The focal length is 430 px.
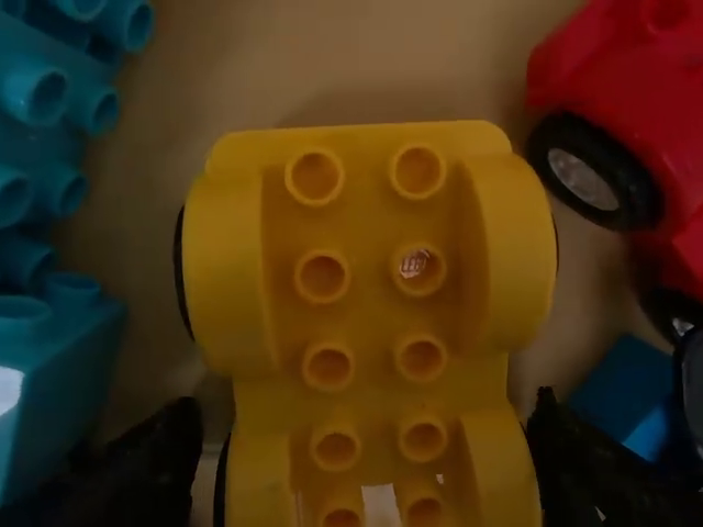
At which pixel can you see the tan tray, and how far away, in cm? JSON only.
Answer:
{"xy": [330, 56], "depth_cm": 8.6}

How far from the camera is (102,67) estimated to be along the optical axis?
7.2cm

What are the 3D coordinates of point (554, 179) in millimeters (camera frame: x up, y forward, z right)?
(19, 90, 41)

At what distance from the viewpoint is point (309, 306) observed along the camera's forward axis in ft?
0.23

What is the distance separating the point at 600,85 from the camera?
7.4 centimetres

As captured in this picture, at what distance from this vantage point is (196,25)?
83 mm

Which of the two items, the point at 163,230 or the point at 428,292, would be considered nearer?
the point at 428,292

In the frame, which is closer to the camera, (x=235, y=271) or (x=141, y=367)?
(x=235, y=271)

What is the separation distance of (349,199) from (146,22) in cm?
4.7

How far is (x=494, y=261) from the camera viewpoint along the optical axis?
62 millimetres

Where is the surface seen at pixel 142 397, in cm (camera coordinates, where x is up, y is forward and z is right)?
(-3.1, 10.0, -5.1)

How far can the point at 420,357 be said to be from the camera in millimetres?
73

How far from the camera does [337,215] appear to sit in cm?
6.8

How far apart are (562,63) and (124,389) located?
0.12 meters

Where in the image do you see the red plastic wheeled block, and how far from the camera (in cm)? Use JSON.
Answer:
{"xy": [626, 77], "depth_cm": 7.2}

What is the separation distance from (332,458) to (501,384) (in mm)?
32

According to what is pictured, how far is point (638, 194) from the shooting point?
0.07 meters

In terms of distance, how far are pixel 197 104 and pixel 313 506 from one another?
0.08 metres
